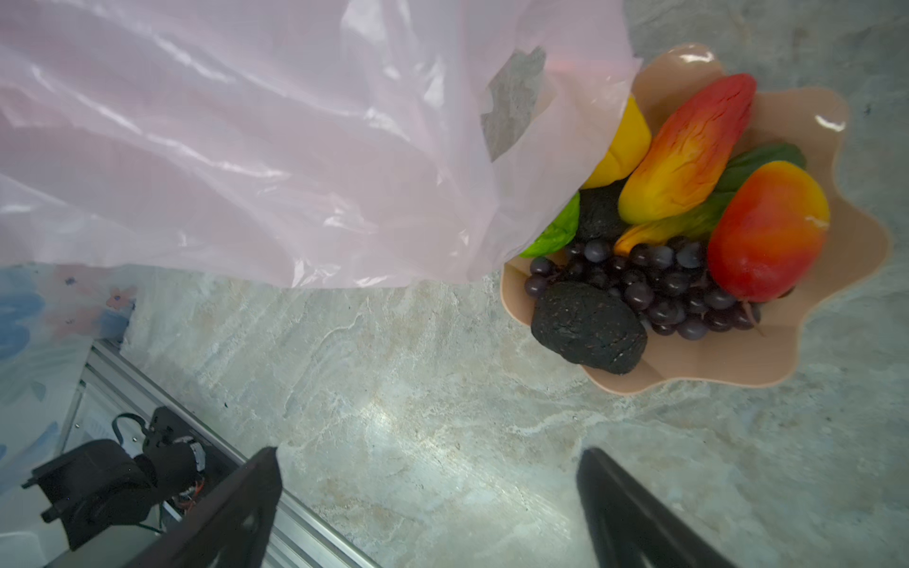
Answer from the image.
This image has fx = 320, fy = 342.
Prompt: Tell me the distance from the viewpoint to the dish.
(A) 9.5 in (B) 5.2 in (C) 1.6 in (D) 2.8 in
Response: (A)

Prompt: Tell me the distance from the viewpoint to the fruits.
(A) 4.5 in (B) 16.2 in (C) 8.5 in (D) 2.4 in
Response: (C)

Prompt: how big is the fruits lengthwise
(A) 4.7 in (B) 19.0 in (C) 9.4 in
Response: (A)

